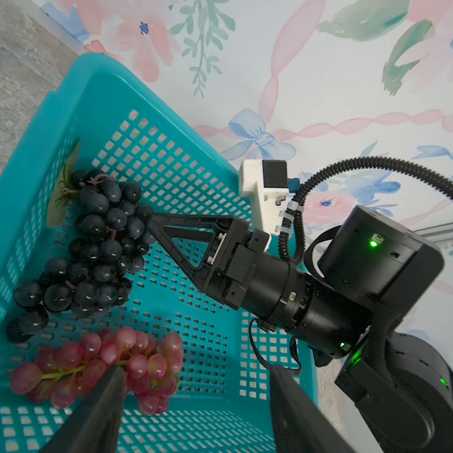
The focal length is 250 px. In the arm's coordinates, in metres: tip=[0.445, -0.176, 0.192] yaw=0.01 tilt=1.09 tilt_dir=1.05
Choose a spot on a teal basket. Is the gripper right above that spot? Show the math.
Teal basket: at (231, 385)
Going straight down, the gripper lands at: (62, 360)
Offset right in the image: about 0.229 m
Offset up in the image: about -0.036 m
Image right, in the arm's axes = (cos(yaw), sin(yaw)) = (cos(0.01), sin(0.01)) = (1.000, 0.010)
Image up, in the arm's axes = (-sin(yaw), cos(yaw)) = (-0.010, 1.000)
Move = offset right * image right + offset up * image up = 0.229 * (1.000, 0.010) + (-0.036) * (-0.010, 1.000) = (0.229, -0.034) m
Target = tip + move = (0.445, -0.176) + (0.229, -0.034) = (0.674, -0.210) m
Distance to move = sqrt(0.229^2 + (-0.034)^2) = 0.232 m
Lined up (within 0.02 m)? 0.232 >= 0.02, so no
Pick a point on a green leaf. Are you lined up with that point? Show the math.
Green leaf: at (365, 19)
Going straight down, the gripper lands at: (62, 360)
Offset right in the image: about 0.182 m
Offset up in the image: about 0.327 m
Image right, in the arm's axes = (cos(yaw), sin(yaw)) = (cos(0.01), sin(0.01)) = (1.000, 0.010)
Image up, in the arm's axes = (-sin(yaw), cos(yaw)) = (-0.010, 1.000)
Move = offset right * image right + offset up * image up = 0.182 * (1.000, 0.010) + 0.327 * (-0.010, 1.000) = (0.179, 0.329) m
Target = tip + move = (0.445, -0.176) + (0.179, 0.329) = (0.624, 0.153) m
Distance to move = sqrt(0.179^2 + 0.329^2) = 0.375 m
Lined up (within 0.02 m)? 0.375 >= 0.02, so no
